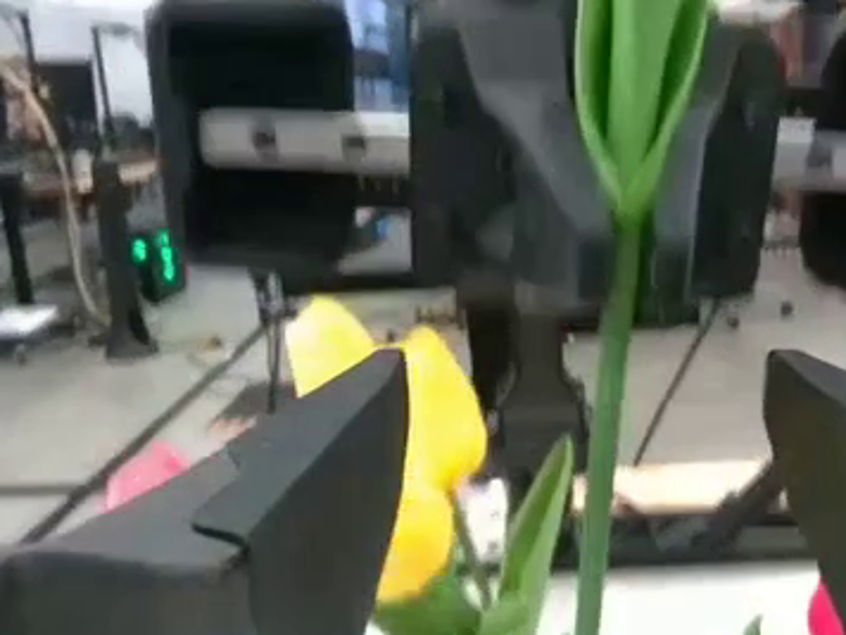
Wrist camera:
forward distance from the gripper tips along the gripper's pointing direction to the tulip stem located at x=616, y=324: 0.009m
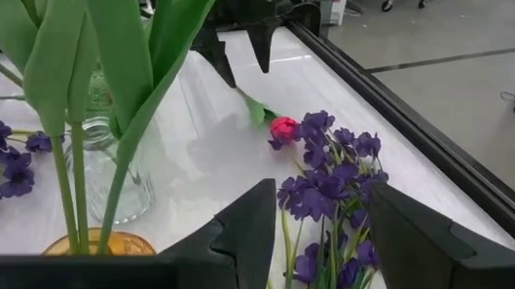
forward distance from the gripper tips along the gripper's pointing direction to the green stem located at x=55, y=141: 0.044m
